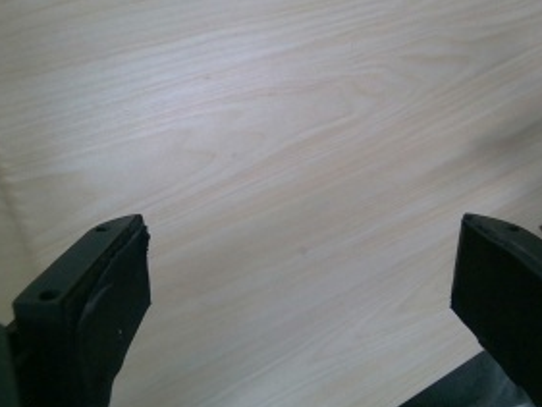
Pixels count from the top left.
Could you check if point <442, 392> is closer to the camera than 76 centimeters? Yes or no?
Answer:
yes
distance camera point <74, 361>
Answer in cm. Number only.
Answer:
7
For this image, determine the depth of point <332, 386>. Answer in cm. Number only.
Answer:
31
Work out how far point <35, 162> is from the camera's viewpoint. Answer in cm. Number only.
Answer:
25
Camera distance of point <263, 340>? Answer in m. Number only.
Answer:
0.29
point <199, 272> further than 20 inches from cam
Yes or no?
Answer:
no
